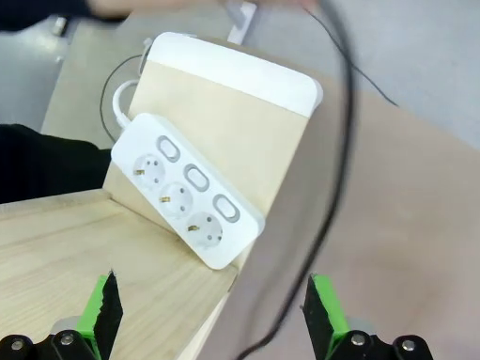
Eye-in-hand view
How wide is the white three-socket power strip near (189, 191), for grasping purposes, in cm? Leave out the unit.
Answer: 7.5
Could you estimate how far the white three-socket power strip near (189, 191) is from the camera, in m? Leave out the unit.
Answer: 0.348
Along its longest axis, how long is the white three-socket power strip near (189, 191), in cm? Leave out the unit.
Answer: 18.1
